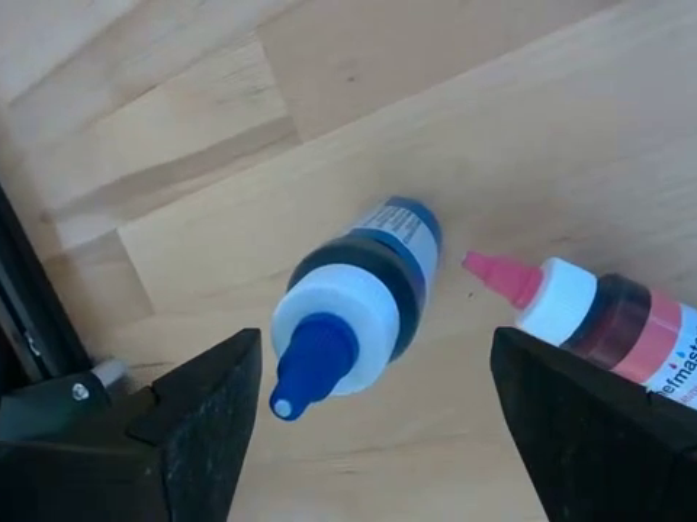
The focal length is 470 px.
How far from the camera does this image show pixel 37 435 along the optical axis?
9.39 inches

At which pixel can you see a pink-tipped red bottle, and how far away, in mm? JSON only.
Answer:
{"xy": [636, 326], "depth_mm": 145}

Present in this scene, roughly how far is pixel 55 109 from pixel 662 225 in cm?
24.7

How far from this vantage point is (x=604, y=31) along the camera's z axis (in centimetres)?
15.1

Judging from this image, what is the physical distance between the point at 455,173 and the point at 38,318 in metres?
0.21

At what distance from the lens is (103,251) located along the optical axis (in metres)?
0.22

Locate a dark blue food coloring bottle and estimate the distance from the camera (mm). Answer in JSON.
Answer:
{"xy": [350, 313], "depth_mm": 101}

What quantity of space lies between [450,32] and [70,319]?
224 mm

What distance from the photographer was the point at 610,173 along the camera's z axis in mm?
162

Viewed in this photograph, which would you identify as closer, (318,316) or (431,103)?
(318,316)

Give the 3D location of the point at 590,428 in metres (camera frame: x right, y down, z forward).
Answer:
(0.036, 0.025, 0.071)

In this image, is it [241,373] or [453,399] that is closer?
[241,373]

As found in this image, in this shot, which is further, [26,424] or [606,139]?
[26,424]

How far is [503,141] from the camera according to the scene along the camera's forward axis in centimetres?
16.7

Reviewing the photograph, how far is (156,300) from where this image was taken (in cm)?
22.0

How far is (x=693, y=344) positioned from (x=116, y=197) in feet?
0.74

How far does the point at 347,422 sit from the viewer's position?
0.21 m

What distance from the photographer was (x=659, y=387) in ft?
0.48

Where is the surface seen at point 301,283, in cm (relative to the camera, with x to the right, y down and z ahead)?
(-1.1, 0.5, 10.8)
